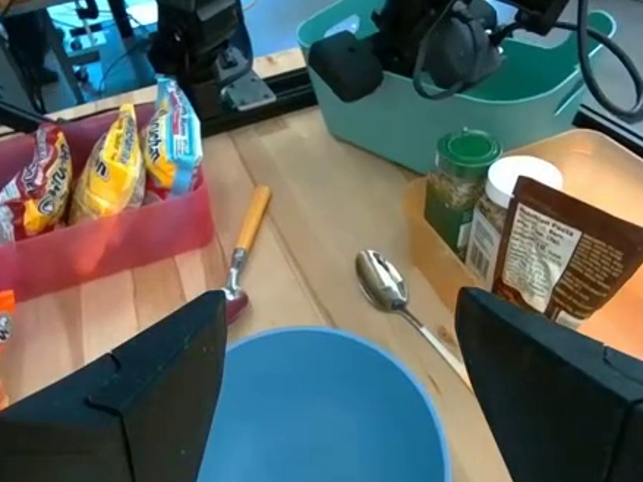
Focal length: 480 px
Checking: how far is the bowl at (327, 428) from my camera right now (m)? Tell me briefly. Looks like 0.293 m.
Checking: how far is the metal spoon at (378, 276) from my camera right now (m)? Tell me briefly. Looks like 0.374 m.
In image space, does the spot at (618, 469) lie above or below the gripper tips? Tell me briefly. The spot at (618, 469) appears below the gripper tips in the camera image.
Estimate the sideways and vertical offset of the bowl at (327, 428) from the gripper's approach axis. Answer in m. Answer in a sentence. In gripper coordinates, pointing the fingers straight at the bowl at (327, 428) calls for a shift of 0.001 m to the right and 0.159 m down.
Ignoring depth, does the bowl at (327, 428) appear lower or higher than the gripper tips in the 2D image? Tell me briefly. The bowl at (327, 428) is lower in the 2D image.
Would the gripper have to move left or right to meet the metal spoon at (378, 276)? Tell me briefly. right
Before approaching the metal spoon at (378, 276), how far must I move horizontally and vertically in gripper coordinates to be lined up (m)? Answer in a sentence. It's 0.044 m to the right and 0.107 m down in the gripper's frame.
